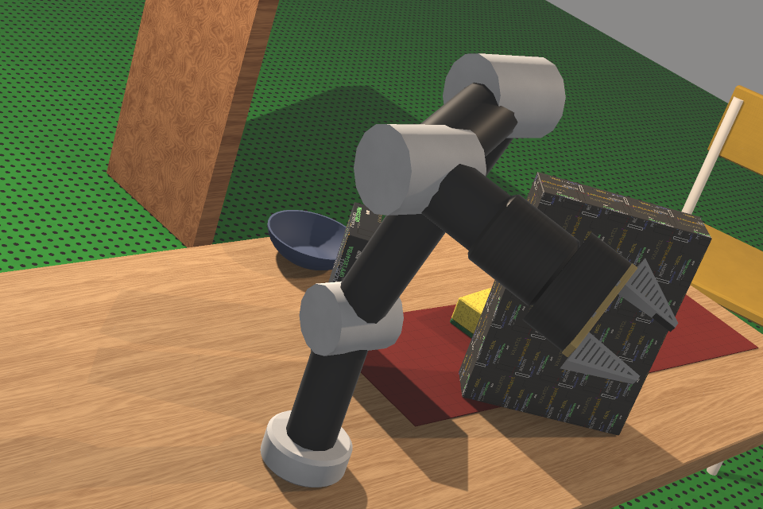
sensor-to-surface at [379, 363] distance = 1.57 metres
Distance (the bowl at [306, 238], the surface at [756, 218]) = 3.71 metres
depth to the surface at [701, 331] = 1.92 metres
viewer distance to the bowl at [306, 238] = 1.79 metres
the surface at [756, 218] distance to camera = 5.14 metres
the surface at [514, 165] observed depth = 4.84 metres
